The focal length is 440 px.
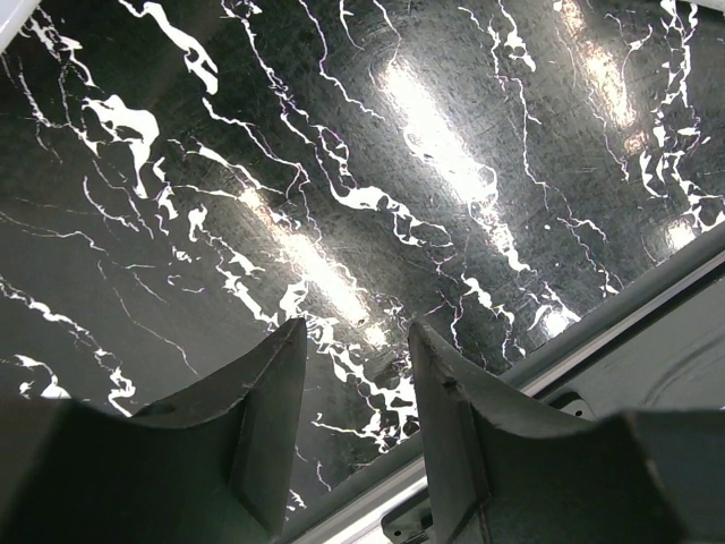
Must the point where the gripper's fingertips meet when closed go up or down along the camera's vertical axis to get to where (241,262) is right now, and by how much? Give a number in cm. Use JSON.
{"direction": "up", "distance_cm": 2.8}

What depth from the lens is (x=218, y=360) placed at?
30.3 cm

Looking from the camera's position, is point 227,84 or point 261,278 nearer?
point 227,84

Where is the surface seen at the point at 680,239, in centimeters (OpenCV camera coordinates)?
(23.2, -2.7, 32.1)

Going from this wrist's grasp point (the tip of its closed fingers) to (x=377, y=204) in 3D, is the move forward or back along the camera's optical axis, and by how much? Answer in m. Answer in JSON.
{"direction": "forward", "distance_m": 0.132}

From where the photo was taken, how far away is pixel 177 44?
0.773 feet

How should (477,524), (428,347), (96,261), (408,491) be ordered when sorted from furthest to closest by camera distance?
1. (408,491)
2. (96,261)
3. (428,347)
4. (477,524)

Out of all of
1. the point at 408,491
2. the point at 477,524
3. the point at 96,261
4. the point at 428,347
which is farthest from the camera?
the point at 408,491

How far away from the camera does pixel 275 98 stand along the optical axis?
25.1cm

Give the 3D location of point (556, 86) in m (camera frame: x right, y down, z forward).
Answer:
(0.119, -0.117, 0.270)

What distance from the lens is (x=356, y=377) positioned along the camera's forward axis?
12.74 inches

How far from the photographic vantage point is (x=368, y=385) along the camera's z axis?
0.328 m

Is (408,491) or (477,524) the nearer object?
(477,524)

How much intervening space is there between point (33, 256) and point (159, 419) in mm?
262

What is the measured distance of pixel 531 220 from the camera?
29.9 centimetres

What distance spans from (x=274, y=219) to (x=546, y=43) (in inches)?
7.67

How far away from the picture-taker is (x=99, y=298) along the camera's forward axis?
27.7cm

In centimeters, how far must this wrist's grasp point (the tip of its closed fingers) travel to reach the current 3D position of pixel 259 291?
15.6

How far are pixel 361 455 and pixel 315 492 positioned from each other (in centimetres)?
5.1

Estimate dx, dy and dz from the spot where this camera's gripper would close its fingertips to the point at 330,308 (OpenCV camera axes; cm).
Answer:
(-2.1, 0.3, 15.2)

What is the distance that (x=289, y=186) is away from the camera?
0.270 metres

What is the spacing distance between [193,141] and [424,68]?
14.1 cm

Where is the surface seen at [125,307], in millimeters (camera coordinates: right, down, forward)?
(-153, 20, 282)

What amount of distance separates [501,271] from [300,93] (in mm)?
176

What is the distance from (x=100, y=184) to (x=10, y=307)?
0.100m

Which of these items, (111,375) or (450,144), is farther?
(111,375)

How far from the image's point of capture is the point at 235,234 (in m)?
0.275
